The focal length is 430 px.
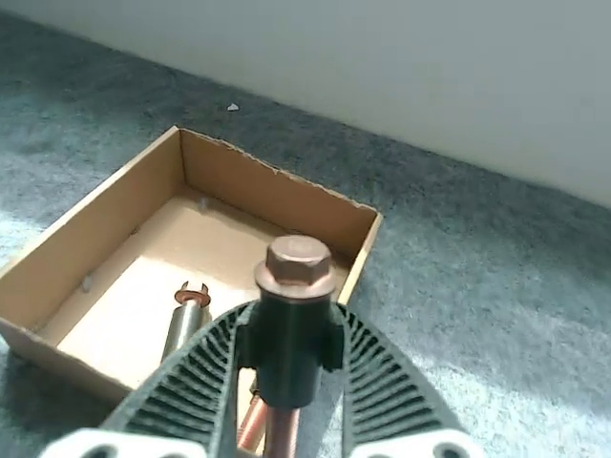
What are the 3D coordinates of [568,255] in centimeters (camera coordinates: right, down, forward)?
(20.4, 2.1, 35.1)

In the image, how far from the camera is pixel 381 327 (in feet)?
0.91

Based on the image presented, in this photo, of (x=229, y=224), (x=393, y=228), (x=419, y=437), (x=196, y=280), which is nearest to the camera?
(x=419, y=437)

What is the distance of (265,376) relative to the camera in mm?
114

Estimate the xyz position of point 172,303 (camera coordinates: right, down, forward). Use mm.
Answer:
(-86, 45, 258)

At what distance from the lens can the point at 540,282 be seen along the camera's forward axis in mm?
325

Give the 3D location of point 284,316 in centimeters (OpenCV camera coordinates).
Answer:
(-0.8, 2.1, 10.3)

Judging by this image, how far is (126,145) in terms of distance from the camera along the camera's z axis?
0.35m

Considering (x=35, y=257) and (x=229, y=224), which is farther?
(x=229, y=224)

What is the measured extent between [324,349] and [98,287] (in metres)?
0.20

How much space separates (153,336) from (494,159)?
327 millimetres

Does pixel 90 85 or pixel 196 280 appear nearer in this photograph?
pixel 196 280

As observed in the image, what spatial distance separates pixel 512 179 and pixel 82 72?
412 mm

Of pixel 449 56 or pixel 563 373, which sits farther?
pixel 449 56

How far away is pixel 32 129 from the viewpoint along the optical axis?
1.111 feet

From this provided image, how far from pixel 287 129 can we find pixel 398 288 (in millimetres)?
186

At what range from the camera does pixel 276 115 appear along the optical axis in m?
0.41

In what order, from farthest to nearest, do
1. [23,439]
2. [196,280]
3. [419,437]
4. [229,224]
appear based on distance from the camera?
[229,224], [196,280], [23,439], [419,437]

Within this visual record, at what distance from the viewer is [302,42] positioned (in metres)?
0.38

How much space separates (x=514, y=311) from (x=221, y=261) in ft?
0.68

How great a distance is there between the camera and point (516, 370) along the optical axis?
0.894 ft

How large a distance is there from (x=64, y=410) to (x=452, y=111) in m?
0.35

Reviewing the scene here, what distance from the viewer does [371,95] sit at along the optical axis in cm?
39.1
